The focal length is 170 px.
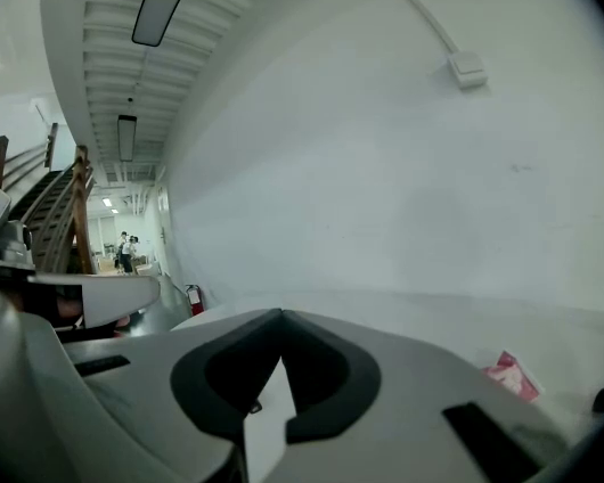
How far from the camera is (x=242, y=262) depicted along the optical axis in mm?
964

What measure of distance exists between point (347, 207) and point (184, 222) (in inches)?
66.48

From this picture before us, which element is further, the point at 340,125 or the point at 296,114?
the point at 296,114

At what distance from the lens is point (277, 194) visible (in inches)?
28.18

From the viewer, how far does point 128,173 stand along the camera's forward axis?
208.1 cm

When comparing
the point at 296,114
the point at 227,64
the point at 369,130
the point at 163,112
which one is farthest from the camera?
the point at 163,112

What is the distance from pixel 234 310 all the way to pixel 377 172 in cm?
60.7

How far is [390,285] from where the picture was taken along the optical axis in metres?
0.504

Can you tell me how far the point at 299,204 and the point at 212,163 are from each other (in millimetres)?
812

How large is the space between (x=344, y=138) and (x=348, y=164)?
91 millimetres

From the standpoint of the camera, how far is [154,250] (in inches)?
121.81

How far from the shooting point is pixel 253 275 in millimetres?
914

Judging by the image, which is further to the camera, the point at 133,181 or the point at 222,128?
the point at 133,181

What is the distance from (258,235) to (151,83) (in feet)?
6.263

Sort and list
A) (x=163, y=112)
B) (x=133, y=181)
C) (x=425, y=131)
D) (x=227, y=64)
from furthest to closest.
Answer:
(x=133, y=181)
(x=163, y=112)
(x=227, y=64)
(x=425, y=131)

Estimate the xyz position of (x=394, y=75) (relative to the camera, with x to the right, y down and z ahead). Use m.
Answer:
(0.301, -0.484, 0.352)

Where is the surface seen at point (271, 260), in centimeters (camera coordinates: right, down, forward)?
(-14.2, 9.1, 80.6)

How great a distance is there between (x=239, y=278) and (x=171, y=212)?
1.659 m

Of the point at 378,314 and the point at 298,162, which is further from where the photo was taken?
the point at 298,162

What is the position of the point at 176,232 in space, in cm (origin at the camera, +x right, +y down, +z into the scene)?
(-153.3, -7.1, 177.5)

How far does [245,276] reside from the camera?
0.967 meters

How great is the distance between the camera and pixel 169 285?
2.539m

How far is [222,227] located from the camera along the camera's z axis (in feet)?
3.410
